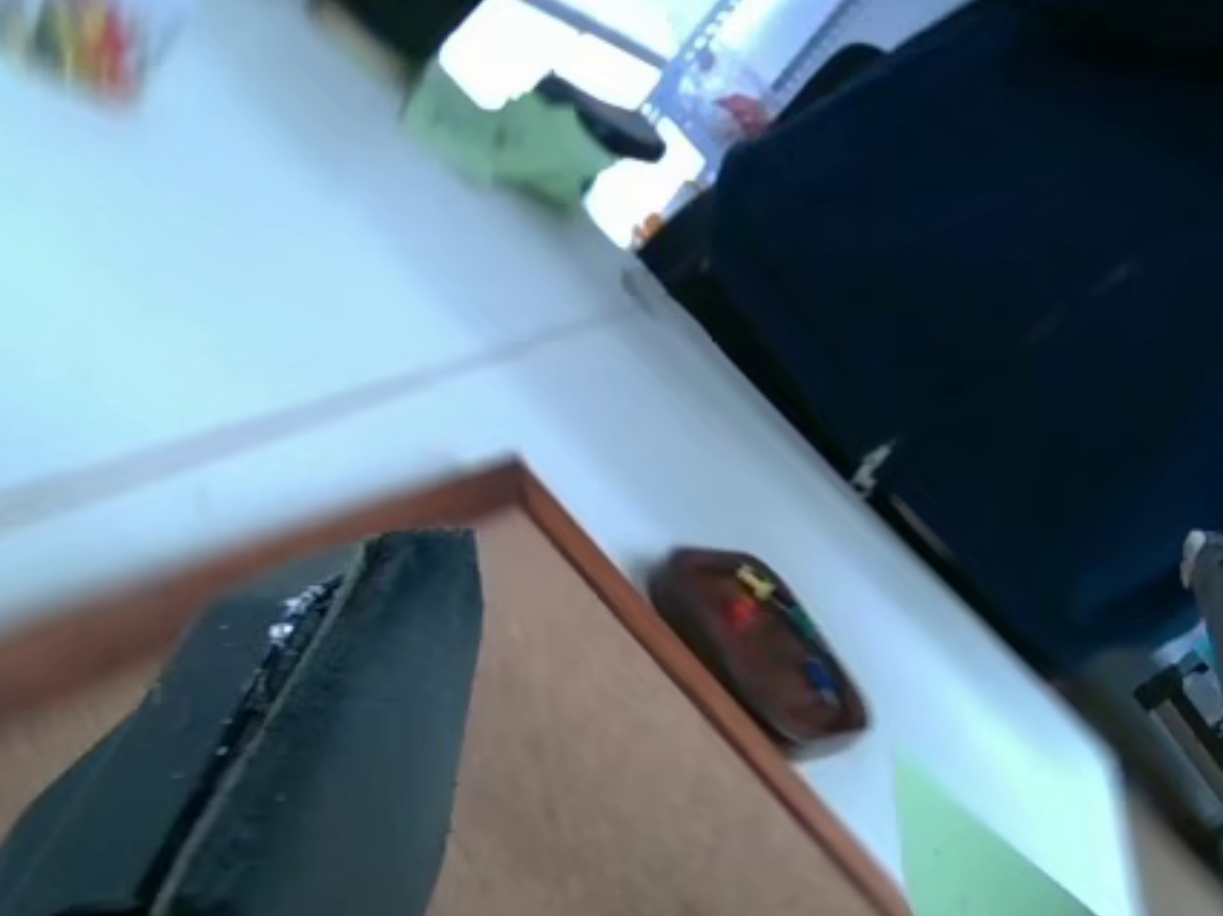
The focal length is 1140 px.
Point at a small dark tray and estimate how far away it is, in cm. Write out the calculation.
Pixel: (759, 644)
Edge pixels: (677, 548), (844, 737)
Size in pixels = sqrt((844 - 677)^2 + (737 - 548)^2) = 252 px
Physical size ≈ 9.5 cm
Depth = focal length * physical size / size in pixels = 1140 * 9.5 / 252 = 43.0 cm
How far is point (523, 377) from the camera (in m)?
0.46
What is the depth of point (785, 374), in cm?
76.5
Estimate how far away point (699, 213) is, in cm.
78.9
